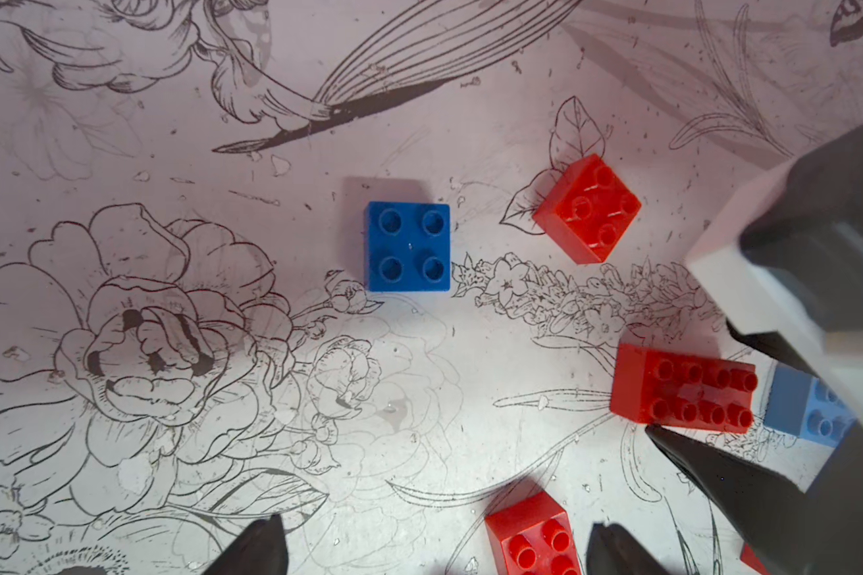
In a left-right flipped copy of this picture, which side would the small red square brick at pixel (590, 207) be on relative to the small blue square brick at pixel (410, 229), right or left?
left

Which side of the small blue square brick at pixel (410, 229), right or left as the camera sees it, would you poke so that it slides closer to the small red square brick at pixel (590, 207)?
left

